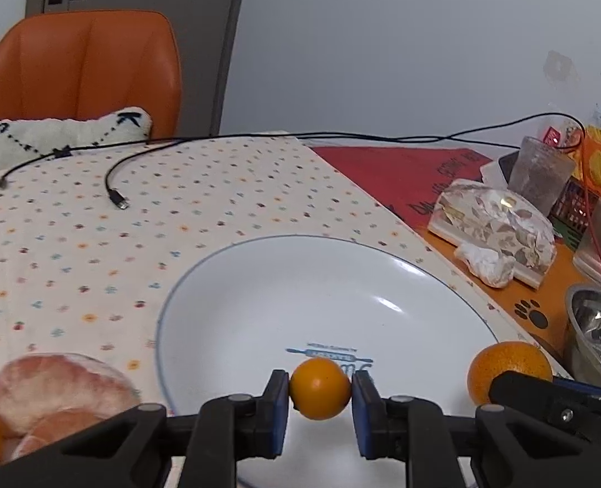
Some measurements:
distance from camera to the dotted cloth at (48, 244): 29.7 cm
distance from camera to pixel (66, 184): 38.0 cm
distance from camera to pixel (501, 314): 32.7 cm
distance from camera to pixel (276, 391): 12.1 cm
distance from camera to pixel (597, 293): 31.8 cm
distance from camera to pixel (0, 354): 20.1 cm
